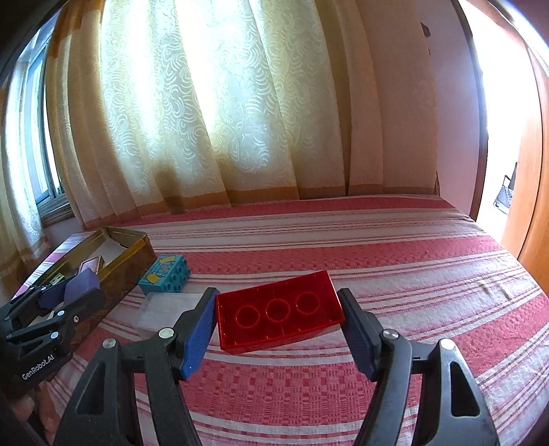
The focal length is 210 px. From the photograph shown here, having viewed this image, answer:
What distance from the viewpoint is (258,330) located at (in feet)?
0.32

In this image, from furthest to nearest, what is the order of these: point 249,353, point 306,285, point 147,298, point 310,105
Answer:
point 310,105
point 147,298
point 249,353
point 306,285

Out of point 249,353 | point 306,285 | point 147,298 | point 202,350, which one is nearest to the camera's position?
point 202,350

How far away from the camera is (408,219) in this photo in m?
0.33

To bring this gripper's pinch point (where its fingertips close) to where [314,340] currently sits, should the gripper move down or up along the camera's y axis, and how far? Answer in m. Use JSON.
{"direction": "down", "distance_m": 0.055}

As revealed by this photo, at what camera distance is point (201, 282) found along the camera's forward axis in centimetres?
25.1

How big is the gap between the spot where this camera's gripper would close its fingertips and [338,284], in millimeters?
118

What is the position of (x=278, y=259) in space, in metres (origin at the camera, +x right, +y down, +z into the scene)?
(0.002, 0.031, 0.276)

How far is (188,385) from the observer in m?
0.13

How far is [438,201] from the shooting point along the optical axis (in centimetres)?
38.8

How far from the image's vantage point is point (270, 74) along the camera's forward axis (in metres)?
0.31

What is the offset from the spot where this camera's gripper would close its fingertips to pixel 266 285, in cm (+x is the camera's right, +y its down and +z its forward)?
(-0.7, -1.0, -1.9)

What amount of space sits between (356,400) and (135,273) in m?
0.30

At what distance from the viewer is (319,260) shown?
0.27 metres

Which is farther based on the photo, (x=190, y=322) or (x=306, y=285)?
(x=306, y=285)

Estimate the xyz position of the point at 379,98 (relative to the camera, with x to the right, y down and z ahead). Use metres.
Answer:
(0.201, -0.270, 0.314)

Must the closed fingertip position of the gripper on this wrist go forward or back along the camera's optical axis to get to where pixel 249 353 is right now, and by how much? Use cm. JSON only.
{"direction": "forward", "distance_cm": 3.2}

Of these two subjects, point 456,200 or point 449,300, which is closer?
point 449,300

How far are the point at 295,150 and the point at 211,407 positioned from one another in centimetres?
43.1

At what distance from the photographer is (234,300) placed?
0.11 meters

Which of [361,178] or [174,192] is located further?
[174,192]

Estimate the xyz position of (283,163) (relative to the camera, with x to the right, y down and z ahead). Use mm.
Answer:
(13, -145, 404)

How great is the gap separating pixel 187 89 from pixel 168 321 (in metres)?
0.40

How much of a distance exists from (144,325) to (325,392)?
172 mm

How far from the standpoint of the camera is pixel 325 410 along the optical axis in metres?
0.11

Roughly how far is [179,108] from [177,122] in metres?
0.03

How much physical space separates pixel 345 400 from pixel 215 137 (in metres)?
0.46
